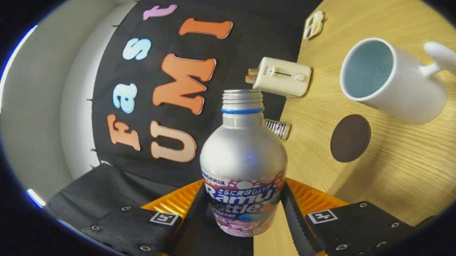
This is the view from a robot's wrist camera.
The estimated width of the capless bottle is 0.058 m.
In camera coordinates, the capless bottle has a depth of 0.098 m.
